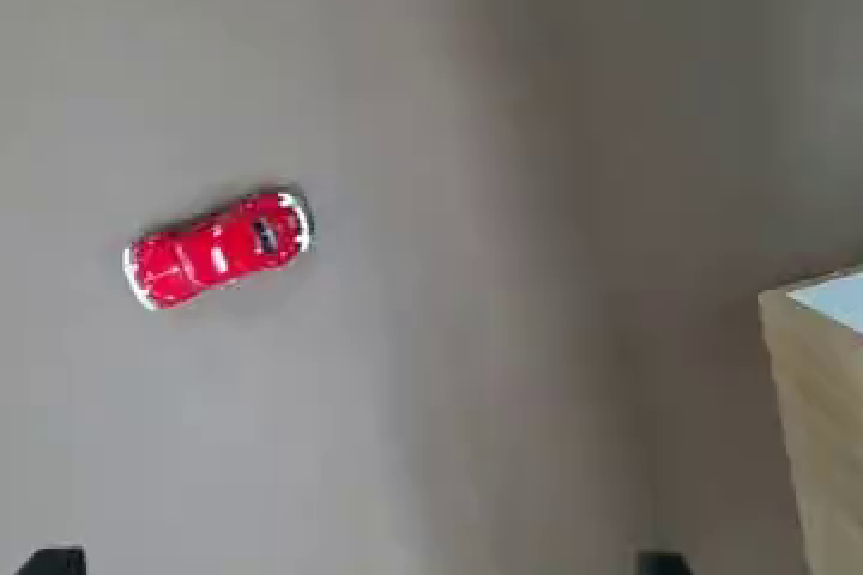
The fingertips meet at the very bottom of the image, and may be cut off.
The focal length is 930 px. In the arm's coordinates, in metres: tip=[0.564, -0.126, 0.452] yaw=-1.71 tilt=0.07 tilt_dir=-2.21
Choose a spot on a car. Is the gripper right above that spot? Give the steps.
Car: pixel (260, 233)
Spot straight below the gripper: (369, 229)
Gap right in the image: about -0.069 m
Gap up in the image: about 0.000 m
Image right, in the arm's axes = (cos(yaw), sin(yaw)) = (cos(-1.71), sin(-1.71)) = (-0.139, -0.990)
Image up, in the arm's axes = (-sin(yaw), cos(yaw)) = (0.990, -0.139)
Move = gap right * image right + gap up * image up = -0.069 * (-0.139, -0.990) + 0.000 * (0.990, -0.139) = (0.010, 0.068) m
Goal = tip + move = (0.564, -0.126) + (0.010, 0.068) = (0.574, -0.058) m
Distance to move = sqrt(0.010^2 + 0.068^2) = 0.069 m
Lined up (within 0.02 m)? 0.069 >= 0.02, so no
